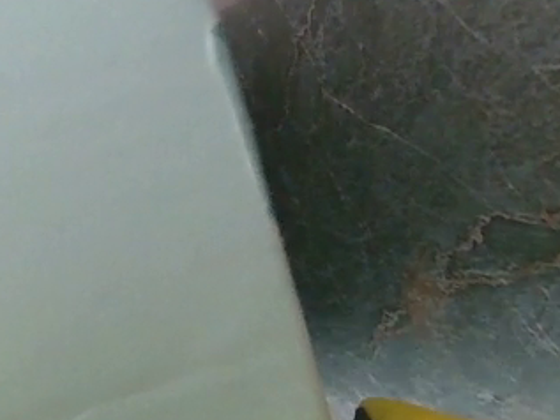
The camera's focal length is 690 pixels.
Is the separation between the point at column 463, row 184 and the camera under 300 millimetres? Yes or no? yes
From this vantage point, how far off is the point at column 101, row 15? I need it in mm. 63
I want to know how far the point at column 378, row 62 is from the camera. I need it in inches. 5
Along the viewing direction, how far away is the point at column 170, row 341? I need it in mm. 66
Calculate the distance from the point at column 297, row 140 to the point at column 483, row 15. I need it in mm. 63
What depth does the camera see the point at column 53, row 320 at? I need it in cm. 6
